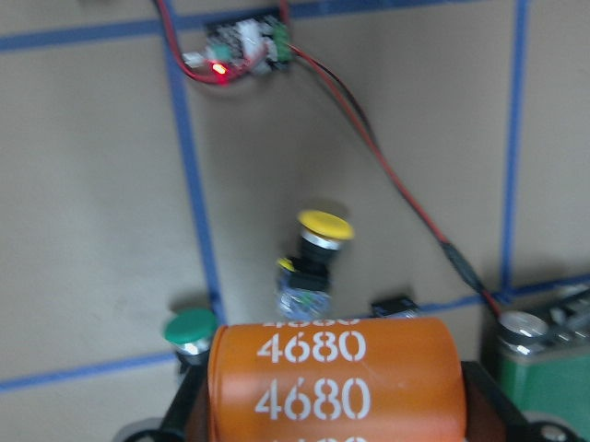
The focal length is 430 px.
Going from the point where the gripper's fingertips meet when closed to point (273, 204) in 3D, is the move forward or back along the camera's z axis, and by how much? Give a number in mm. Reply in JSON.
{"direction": "forward", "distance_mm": 155}

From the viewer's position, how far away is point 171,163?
295mm

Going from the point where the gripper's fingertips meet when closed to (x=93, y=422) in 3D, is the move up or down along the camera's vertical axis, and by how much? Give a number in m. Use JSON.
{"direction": "down", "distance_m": 0.104}

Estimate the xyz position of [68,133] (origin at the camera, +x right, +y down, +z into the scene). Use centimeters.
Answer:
(-15.0, -5.8, 27.9)

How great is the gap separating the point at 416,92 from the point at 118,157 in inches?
8.37

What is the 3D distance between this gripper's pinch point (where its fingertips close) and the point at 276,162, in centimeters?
18.0

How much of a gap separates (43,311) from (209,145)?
17.3cm

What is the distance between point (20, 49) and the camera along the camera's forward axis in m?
0.262

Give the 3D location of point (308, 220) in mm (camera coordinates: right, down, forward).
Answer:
(8, -1, 297)

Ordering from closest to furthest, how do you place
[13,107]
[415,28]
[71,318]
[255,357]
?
1. [255,357]
2. [13,107]
3. [415,28]
4. [71,318]

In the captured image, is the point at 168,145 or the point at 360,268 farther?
the point at 360,268

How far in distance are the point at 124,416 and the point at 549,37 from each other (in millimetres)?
439

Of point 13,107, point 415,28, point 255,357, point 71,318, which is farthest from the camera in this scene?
point 71,318

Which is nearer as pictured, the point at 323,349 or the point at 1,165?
the point at 323,349

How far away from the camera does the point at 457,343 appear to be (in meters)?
0.378

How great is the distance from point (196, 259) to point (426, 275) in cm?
18.5

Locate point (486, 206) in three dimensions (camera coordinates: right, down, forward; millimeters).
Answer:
(151, -13, 342)

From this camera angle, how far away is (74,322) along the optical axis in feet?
1.040

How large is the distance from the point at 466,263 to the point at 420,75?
0.154m

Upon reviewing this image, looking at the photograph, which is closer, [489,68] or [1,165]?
[1,165]

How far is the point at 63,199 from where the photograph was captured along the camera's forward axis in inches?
11.45

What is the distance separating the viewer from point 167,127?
0.945 feet

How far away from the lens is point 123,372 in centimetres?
33.5

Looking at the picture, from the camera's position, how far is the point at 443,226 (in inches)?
13.45

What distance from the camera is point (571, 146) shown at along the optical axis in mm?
339

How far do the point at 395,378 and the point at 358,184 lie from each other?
20.8 centimetres

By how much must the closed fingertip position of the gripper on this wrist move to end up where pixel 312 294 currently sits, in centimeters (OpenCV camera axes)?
(-0.1, -0.6, 14.9)
